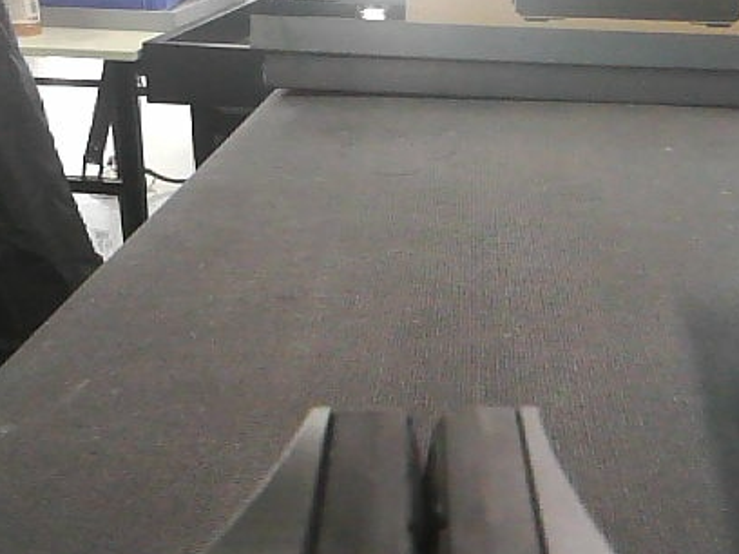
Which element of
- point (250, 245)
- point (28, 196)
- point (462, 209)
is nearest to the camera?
point (250, 245)

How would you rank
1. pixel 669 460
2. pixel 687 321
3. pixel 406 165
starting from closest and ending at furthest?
pixel 669 460
pixel 687 321
pixel 406 165

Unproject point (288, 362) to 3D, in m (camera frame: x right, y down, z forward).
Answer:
(-0.041, 0.044, 0.462)

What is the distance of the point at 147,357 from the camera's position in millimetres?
470

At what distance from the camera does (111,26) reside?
1.614 meters

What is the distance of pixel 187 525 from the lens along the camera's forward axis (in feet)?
1.155

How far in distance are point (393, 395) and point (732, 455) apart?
153mm

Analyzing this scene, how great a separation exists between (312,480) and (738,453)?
0.342 metres

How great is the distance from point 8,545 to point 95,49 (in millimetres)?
1257

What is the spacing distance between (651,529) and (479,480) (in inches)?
11.04

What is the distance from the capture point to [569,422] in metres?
0.412

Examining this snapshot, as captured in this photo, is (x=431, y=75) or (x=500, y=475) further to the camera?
(x=431, y=75)

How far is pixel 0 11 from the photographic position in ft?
2.992

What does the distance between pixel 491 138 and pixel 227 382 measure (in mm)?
476

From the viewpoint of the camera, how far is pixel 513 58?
0.957 meters

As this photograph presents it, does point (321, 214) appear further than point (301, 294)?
Yes

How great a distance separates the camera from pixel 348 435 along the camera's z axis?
4.04 inches

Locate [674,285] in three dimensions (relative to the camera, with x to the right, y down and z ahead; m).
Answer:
(0.187, 0.005, 0.545)

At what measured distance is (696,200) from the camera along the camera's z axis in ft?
2.249

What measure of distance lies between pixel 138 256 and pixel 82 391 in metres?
0.168

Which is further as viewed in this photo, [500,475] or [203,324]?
[203,324]

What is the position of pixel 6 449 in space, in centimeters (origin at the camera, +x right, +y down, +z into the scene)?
(-15.6, 7.4, 40.0)

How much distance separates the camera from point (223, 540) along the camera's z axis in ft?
0.285
